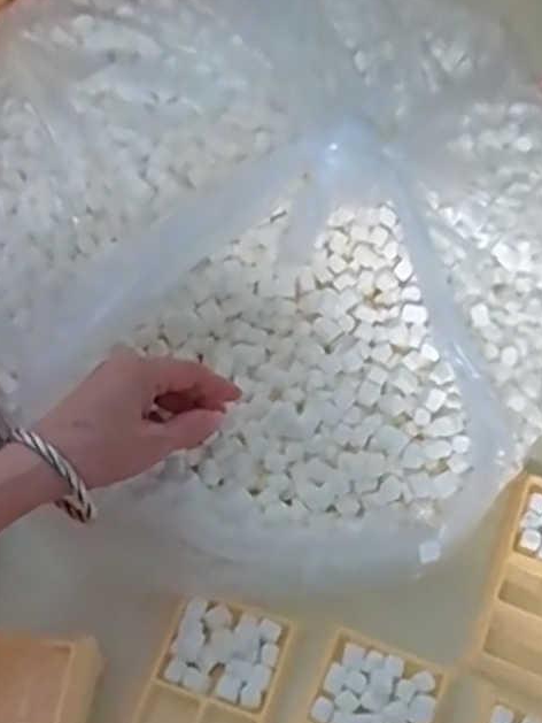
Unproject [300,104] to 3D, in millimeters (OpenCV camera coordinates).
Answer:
(19, -167, 566)

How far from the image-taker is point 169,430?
1.517 feet

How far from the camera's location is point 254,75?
0.572 m

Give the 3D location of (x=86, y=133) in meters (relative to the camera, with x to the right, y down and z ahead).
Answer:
(-0.119, -0.146, 0.560)

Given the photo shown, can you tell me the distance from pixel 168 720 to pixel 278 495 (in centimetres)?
14.4

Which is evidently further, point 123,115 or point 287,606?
point 123,115

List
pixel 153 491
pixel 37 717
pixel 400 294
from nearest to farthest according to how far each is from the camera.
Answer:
1. pixel 37 717
2. pixel 153 491
3. pixel 400 294

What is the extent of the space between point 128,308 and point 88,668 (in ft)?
0.691

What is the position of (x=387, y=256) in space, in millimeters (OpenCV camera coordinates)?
(77, -69, 572)

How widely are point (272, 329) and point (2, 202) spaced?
7.53 inches

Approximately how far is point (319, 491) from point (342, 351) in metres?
0.095

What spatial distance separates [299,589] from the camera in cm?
48.2

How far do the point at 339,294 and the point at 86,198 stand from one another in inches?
6.83

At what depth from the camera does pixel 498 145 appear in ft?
1.979

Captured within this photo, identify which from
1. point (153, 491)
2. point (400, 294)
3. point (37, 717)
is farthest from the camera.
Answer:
point (400, 294)

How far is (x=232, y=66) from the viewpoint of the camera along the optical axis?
1.885 ft

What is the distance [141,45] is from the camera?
605 millimetres

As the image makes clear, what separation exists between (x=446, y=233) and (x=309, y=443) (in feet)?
0.539

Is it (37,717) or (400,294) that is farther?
(400,294)

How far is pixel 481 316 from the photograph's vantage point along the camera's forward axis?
557 millimetres

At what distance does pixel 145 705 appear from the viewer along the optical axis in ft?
1.537

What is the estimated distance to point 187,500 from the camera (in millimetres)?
491

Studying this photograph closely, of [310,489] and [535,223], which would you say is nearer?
[310,489]
